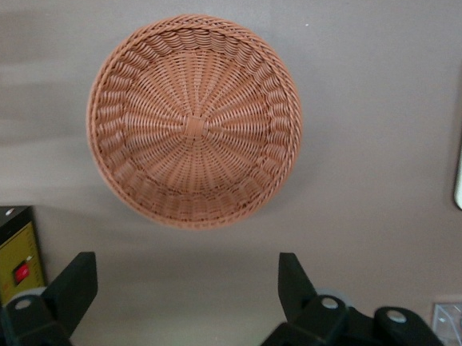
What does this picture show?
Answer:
A round, empty woven basket sits on a plain grey surface, with two black gripper fingers at the bottom edge and part of a yellow and black object with a red switch-like piece at the left.
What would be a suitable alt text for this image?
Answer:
An empty round wicker basket on a grey surface, seen from above by a gripper camera.
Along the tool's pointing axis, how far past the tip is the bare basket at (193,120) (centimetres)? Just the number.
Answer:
31.3
